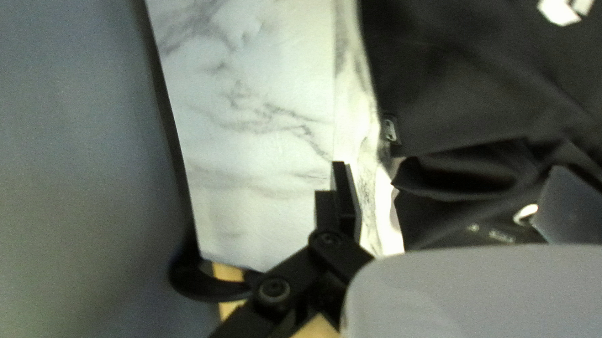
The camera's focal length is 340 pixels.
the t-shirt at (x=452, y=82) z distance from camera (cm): 22
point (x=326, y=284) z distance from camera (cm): 10
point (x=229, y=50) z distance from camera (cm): 27
